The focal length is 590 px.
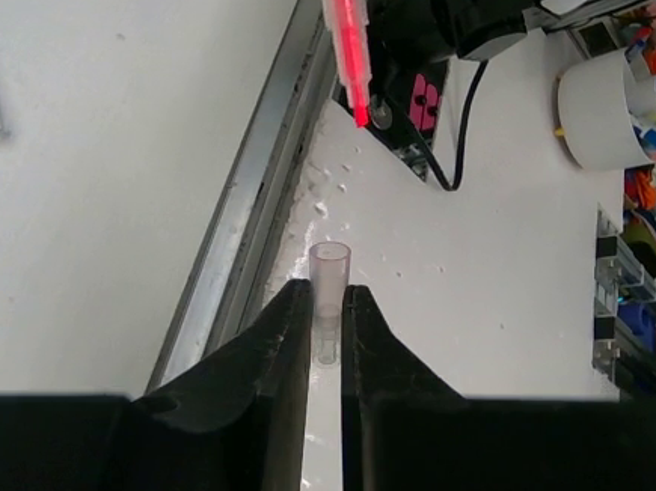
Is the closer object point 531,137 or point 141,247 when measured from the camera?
point 141,247

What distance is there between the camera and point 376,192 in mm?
465

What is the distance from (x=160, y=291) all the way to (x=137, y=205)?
4.8 cm

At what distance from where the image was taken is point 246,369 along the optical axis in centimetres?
9.1

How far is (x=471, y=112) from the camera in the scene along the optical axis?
0.592 meters

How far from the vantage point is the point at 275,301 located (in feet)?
0.418

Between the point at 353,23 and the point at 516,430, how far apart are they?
0.122 m

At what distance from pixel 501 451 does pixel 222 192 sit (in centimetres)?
33.9

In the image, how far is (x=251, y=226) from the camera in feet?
1.226

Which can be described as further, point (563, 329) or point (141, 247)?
point (563, 329)

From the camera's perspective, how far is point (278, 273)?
15.14 inches

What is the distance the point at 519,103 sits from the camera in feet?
2.218

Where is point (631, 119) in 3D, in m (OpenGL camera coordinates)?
(0.349, 0.145, -0.660)

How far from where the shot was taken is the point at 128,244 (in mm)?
313

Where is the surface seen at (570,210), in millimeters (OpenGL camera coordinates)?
(312, 46, -744)

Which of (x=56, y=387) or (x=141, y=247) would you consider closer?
(x=56, y=387)

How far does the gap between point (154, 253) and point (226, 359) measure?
240mm
